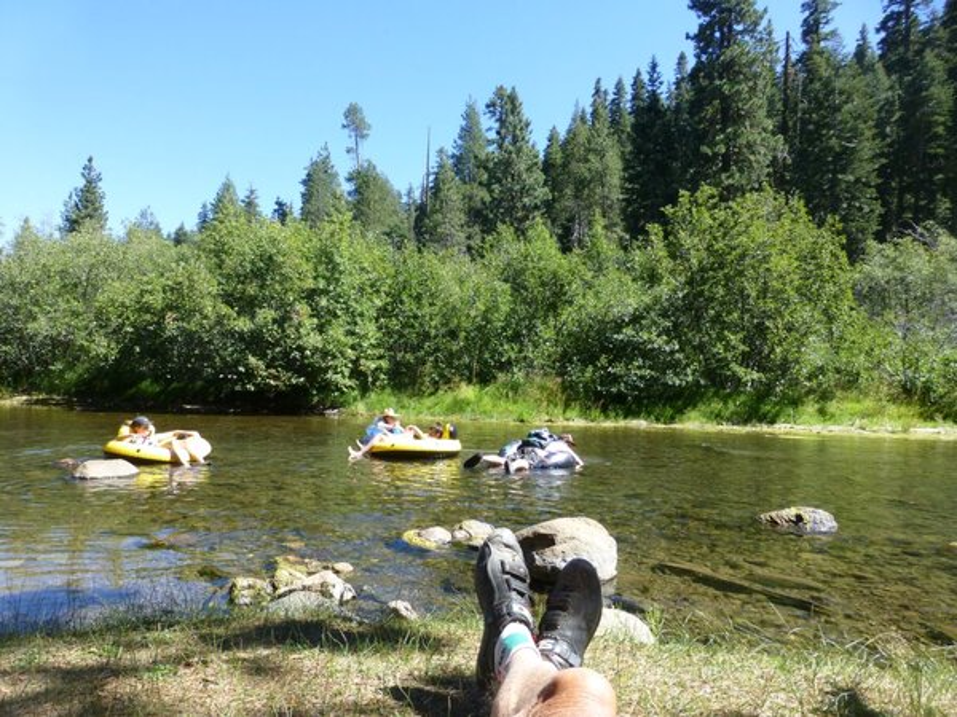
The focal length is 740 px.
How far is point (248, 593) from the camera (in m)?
6.79
